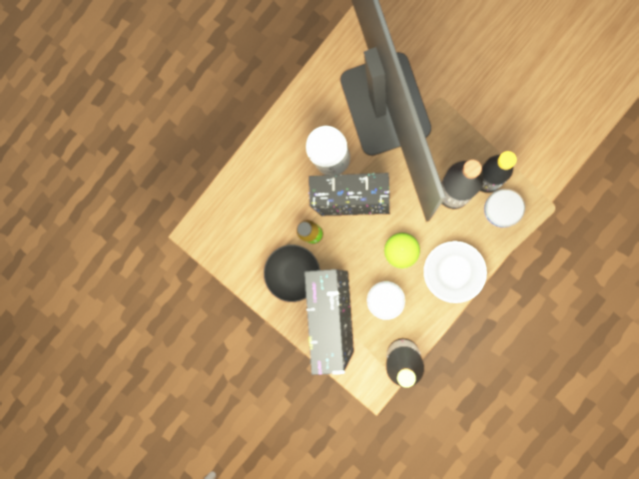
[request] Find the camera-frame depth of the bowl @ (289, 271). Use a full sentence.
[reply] Along the camera's viewing axis, the bowl @ (289, 271) is 1.32 metres out.
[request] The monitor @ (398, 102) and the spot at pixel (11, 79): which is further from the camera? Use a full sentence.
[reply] For the monitor @ (398, 102) versus the spot at pixel (11, 79), the deeper object is the spot at pixel (11, 79).
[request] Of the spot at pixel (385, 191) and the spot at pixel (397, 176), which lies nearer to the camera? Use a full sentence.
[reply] When the spot at pixel (385, 191) and the spot at pixel (397, 176) are compared by distance to the camera, the closer is the spot at pixel (385, 191).
